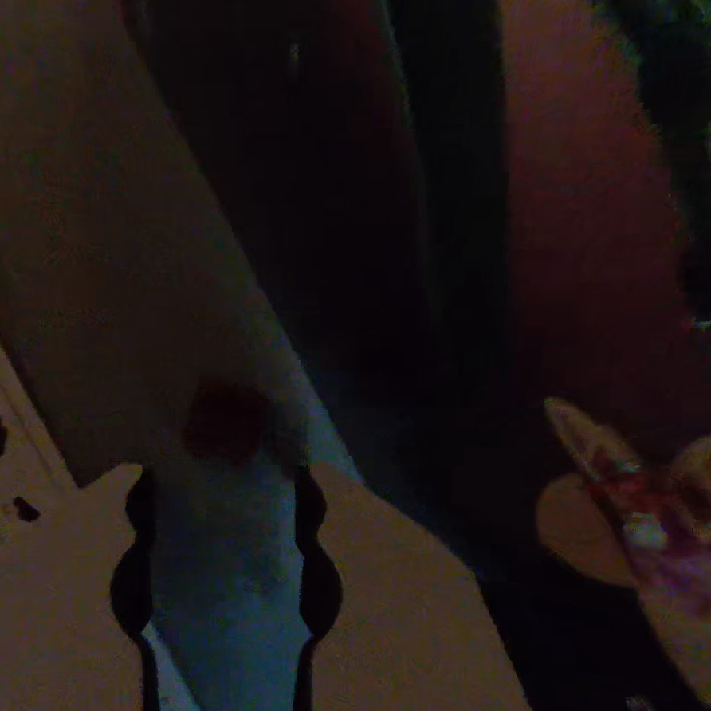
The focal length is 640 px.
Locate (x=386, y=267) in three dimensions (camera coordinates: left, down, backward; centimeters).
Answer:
(-0.3, -1.0, -9.2)

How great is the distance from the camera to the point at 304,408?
0.150m

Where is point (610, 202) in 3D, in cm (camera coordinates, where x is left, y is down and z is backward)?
(-1.7, -1.0, -5.4)

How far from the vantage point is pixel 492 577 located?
0.098 metres

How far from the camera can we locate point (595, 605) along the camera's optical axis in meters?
0.074

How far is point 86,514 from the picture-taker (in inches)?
3.85

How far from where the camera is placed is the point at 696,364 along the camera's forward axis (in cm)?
5.1

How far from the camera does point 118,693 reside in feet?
0.211

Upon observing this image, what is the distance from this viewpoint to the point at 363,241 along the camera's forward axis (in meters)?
0.095

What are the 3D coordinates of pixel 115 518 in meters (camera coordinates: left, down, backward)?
(0.039, 0.026, -0.097)

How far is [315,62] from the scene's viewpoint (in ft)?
0.293

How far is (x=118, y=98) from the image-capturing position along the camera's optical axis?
0.551 ft

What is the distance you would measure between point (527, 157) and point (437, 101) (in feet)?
0.042
